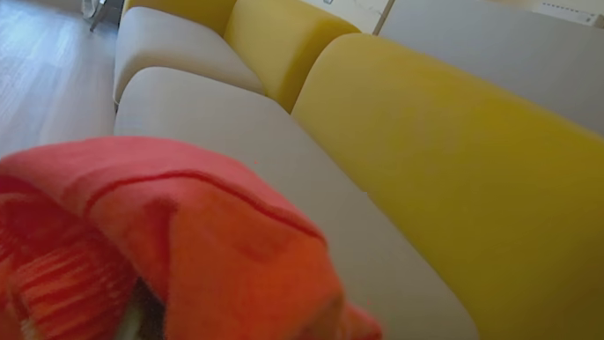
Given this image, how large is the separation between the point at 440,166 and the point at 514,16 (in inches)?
22.60

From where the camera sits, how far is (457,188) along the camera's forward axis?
921 millimetres

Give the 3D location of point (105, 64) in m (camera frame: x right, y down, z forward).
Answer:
(-1.052, -0.569, 2.176)

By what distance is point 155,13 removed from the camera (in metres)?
2.071

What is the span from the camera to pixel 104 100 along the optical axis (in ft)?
5.764

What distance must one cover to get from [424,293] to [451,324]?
5.5 centimetres

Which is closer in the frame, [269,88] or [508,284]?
[508,284]

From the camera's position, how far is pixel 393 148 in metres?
1.097

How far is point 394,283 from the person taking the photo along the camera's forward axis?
2.422 feet

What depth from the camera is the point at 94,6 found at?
2806 millimetres

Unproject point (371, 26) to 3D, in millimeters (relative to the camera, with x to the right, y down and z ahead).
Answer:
(273, -577, 1834)

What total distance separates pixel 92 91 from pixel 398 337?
5.442 feet

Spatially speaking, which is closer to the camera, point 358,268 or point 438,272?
point 358,268

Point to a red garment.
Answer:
(128, 240)

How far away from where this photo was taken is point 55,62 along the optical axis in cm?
193.2

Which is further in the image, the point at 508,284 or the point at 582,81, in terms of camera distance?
the point at 582,81

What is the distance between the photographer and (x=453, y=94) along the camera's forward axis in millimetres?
1032

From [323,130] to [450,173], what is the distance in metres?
0.499
